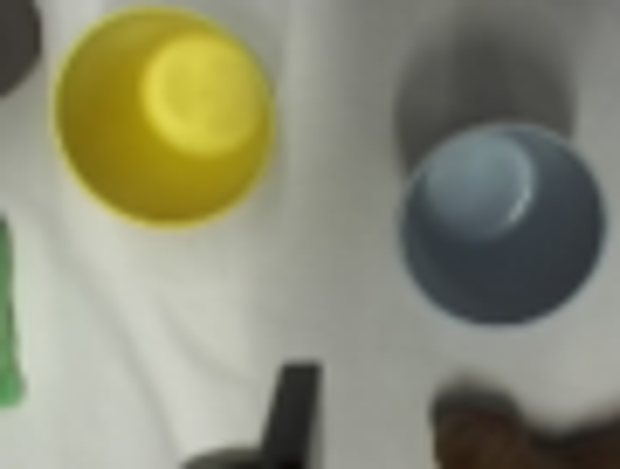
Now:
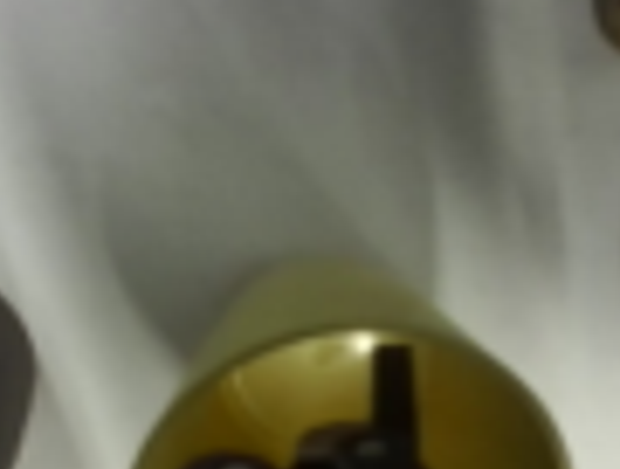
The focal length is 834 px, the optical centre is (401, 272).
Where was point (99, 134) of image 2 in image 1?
out of view
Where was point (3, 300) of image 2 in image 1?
[34, 6]
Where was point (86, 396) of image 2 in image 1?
hidden
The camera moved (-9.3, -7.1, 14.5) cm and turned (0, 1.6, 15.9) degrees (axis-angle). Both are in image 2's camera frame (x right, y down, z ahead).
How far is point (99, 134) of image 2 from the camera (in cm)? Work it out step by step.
Match in image 1: out of view, so can't triangulate
Depth by eye ≈ 19.4 cm
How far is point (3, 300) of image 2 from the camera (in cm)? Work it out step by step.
Match in image 1: (34, 6)
Lens distortion: small
Corrected for the turn = (34, 6) rotated by (0, -1.6, -15.9) degrees = (-54, 118)
Shift in y = 118 - 300 = -182 px
Pixels from centre = 118 - 272 = -154 px
Depth = (focal length × move down - pixels from centre × move ahead) / shift = (834 × (-7.1) - (-154) × 14.5) / (-182) = (-5921.4 - (-2233)) / (-182) = -3688.4 / (-182) = 20.3 cm
